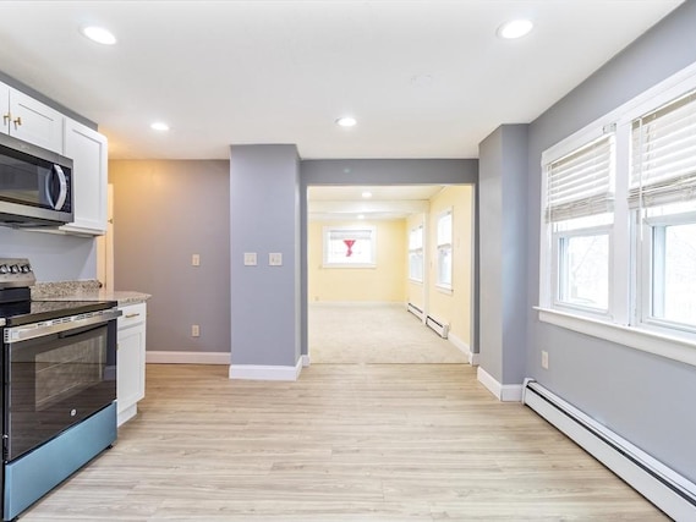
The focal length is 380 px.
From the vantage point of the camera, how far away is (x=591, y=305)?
2481 millimetres

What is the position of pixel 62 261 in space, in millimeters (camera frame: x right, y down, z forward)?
(-2143, 0, 2831)

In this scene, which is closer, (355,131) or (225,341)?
(355,131)

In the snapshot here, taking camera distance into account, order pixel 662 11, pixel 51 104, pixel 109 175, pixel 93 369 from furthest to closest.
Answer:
1. pixel 109 175
2. pixel 51 104
3. pixel 93 369
4. pixel 662 11

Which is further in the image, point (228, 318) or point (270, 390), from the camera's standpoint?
point (228, 318)

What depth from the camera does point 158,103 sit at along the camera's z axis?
8.85 feet

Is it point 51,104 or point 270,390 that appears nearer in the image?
point 51,104

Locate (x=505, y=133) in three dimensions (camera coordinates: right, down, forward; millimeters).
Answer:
(1310, -1058, 3190)

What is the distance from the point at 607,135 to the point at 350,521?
8.03ft

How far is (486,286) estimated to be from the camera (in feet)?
11.6

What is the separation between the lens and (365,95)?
2.59m

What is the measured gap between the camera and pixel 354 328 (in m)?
6.50

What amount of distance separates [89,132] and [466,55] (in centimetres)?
259

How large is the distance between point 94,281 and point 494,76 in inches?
132

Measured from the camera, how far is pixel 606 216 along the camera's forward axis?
2305 mm

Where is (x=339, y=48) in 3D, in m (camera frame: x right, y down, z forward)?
(-0.05, -1.12, 2.01)

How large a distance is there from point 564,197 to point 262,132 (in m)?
2.45

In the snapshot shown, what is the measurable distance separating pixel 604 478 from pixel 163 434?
262cm

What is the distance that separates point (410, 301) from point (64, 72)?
737 cm

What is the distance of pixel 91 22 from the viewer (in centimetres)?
179

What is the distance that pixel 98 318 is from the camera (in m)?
2.14

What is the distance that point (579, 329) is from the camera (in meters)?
2.46

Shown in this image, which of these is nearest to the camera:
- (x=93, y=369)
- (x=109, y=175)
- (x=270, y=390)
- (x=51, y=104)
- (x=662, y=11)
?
(x=662, y=11)
